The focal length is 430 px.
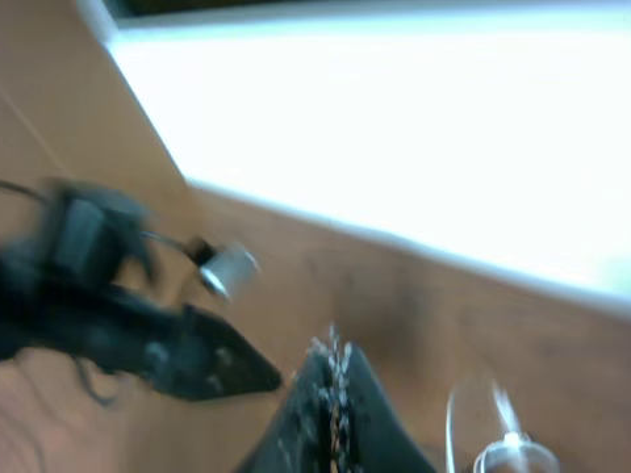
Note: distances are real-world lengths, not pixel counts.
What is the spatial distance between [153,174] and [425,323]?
79.7cm

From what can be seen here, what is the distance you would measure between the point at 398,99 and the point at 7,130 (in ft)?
2.557

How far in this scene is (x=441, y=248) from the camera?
0.694m

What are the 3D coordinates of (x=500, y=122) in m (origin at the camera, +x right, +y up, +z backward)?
(0.214, 0.132, -0.486)

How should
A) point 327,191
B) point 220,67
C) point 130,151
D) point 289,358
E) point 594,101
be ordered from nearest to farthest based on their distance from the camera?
point 594,101 < point 289,358 < point 220,67 < point 327,191 < point 130,151

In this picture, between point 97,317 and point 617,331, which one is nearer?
point 97,317

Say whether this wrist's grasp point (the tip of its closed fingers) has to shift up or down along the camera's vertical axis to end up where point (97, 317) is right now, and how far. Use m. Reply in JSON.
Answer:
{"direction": "down", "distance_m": 0.024}

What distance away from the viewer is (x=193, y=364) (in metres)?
0.326

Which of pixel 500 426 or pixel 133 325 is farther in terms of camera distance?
pixel 500 426

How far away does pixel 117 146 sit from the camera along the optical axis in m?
1.012

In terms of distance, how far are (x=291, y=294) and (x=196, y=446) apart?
262 mm

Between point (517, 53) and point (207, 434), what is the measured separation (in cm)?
59.9

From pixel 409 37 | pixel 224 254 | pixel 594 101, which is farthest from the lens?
pixel 409 37

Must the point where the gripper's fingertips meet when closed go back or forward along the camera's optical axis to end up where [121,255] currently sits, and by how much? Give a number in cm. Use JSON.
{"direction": "forward", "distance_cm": 21.7}

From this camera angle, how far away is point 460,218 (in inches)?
25.04

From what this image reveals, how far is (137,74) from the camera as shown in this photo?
36.34 inches

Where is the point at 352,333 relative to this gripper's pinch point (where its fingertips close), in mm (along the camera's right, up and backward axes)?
(54, -109, -538)

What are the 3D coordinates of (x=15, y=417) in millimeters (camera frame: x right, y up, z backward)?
(-493, -297, -706)

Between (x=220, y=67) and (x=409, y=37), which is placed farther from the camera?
(x=220, y=67)

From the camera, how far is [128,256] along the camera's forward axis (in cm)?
31.6

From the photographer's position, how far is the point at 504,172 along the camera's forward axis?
532 mm

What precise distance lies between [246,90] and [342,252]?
0.326 m

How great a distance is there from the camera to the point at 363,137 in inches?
25.20

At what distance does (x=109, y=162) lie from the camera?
1.007 meters

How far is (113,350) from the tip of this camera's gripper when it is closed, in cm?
26.9

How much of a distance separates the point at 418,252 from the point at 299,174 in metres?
0.274

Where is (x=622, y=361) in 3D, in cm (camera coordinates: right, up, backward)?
(36.5, -14.9, -49.6)
